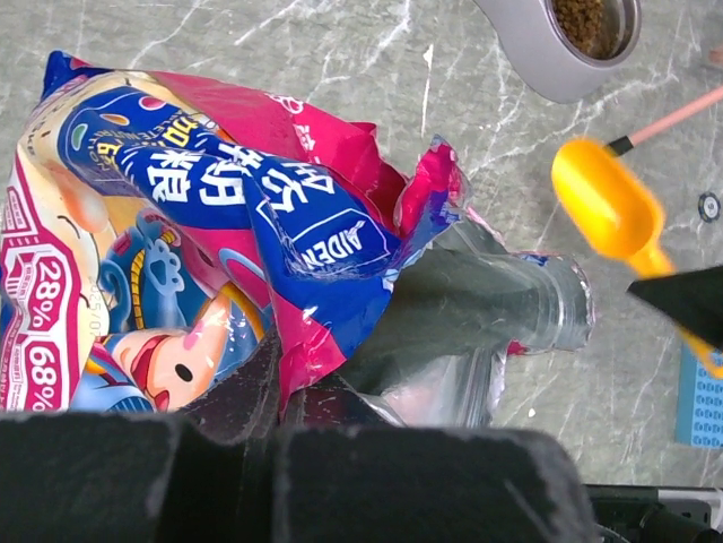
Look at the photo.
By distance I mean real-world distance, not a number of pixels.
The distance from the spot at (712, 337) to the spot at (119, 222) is 40.9 cm.
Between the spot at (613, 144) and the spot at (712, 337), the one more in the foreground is the spot at (712, 337).
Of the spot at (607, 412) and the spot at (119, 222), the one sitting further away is the spot at (607, 412).
